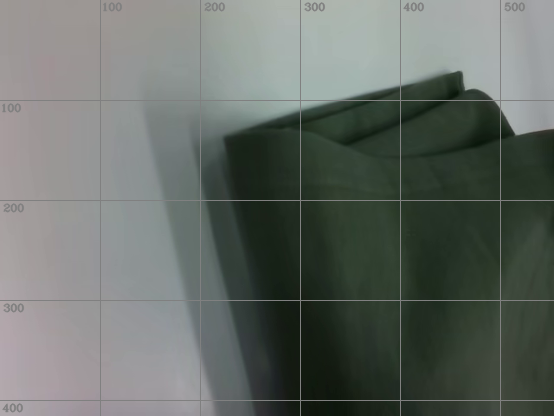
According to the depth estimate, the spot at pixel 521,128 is 454mm from the camera.
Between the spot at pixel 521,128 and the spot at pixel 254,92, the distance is 326mm.
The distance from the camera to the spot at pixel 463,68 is 374mm.
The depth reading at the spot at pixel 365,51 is 279mm.
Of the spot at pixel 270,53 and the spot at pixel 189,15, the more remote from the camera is the spot at pixel 270,53.
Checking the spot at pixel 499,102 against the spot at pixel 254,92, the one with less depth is the spot at pixel 254,92.
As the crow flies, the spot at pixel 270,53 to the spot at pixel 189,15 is 43mm.
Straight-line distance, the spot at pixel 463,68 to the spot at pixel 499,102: 65mm.
